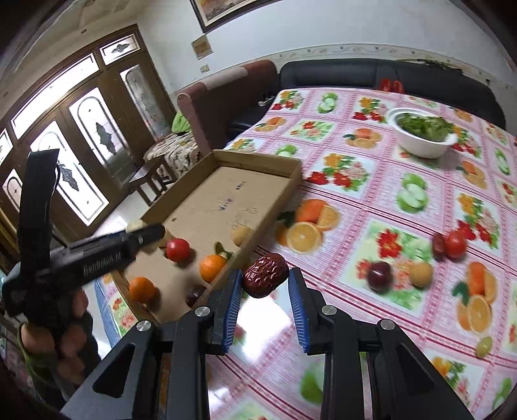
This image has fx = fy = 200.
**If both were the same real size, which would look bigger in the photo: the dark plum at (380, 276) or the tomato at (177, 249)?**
the dark plum

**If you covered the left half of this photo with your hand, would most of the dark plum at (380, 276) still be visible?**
yes

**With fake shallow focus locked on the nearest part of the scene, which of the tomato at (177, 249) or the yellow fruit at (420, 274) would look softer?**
the tomato

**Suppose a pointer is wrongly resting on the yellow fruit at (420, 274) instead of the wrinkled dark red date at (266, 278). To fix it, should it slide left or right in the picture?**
left

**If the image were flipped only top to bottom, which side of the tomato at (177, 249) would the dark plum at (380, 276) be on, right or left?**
right

